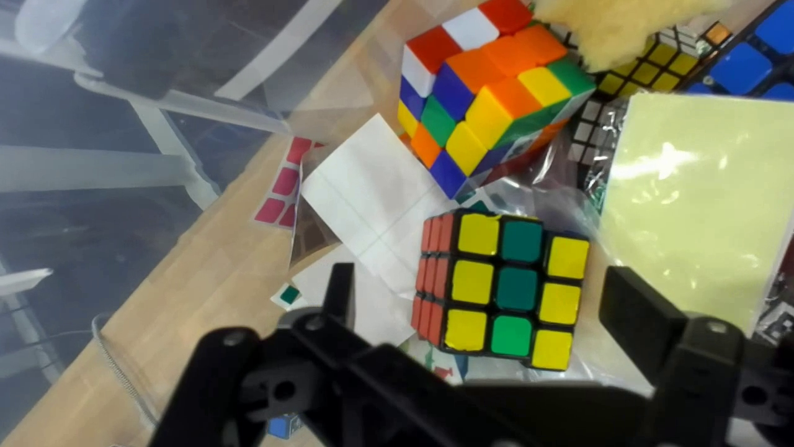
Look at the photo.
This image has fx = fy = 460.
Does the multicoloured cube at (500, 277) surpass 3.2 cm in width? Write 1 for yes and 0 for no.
1
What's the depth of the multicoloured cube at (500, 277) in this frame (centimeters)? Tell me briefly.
17 cm or so.
